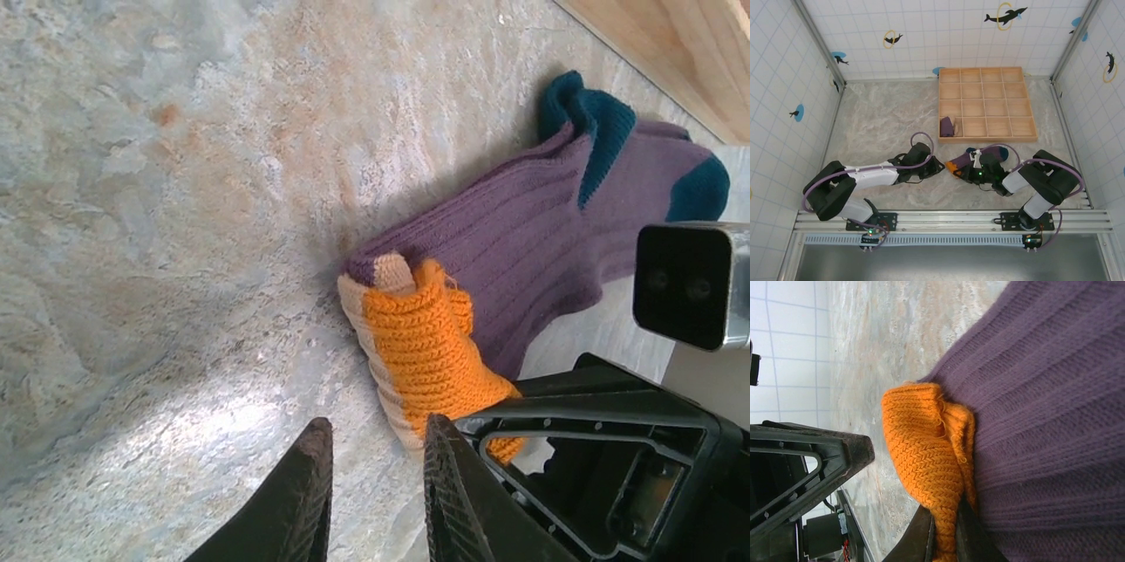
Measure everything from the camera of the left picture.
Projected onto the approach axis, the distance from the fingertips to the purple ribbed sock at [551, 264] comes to 4.3 inches.
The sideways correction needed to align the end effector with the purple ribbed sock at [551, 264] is 2.9 inches right.
